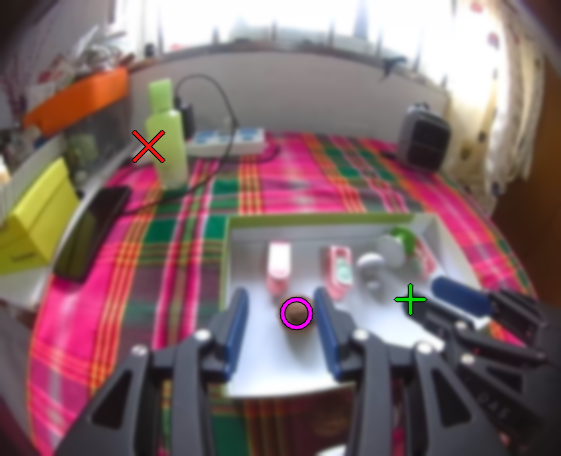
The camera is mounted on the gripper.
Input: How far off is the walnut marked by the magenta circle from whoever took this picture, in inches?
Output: 5.5 inches
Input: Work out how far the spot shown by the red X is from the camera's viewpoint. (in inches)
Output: 13.5 inches
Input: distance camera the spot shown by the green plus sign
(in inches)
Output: 4.7 inches
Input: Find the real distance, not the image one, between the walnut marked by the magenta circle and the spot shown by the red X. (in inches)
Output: 16.3 inches
